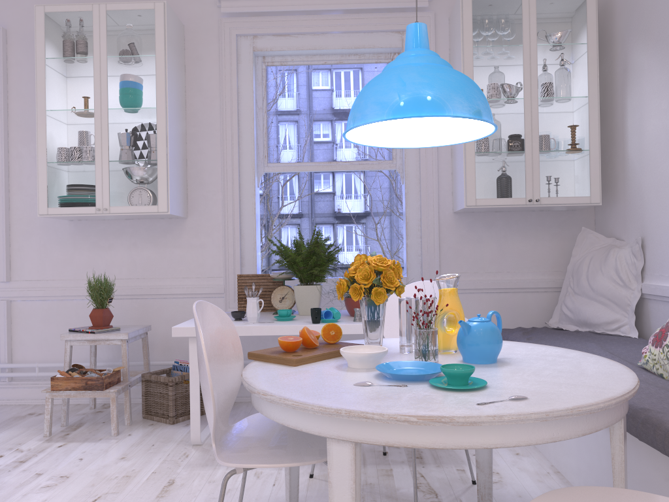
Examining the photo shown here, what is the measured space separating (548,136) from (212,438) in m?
2.77

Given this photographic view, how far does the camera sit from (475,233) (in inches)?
153

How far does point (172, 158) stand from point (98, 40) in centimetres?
84

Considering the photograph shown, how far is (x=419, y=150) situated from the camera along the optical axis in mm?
3930

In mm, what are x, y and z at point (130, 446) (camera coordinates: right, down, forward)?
(-1051, 1007, 2982)

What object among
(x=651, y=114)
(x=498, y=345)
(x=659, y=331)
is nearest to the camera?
(x=498, y=345)

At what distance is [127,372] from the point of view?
11.0 ft

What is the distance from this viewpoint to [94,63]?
11.7ft

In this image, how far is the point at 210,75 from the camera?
155 inches

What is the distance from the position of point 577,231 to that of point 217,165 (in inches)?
97.1

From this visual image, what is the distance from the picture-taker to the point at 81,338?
337cm

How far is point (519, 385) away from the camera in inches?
57.8

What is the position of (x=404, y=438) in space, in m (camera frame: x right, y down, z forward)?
(0.15, 0.40, 1.25)

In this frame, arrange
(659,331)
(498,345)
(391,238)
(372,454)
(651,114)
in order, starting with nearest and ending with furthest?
(498,345), (659,331), (372,454), (651,114), (391,238)

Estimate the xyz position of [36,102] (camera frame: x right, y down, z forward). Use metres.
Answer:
(-1.83, -0.91, 3.57)

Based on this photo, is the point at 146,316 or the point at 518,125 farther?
the point at 146,316

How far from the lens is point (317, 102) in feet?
13.4

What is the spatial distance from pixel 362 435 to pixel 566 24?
10.3ft

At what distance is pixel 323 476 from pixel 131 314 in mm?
2023

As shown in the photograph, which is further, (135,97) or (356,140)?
(135,97)

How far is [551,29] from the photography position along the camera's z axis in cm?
349

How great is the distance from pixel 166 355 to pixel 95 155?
1.39 m

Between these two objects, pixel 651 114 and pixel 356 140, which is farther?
pixel 651 114
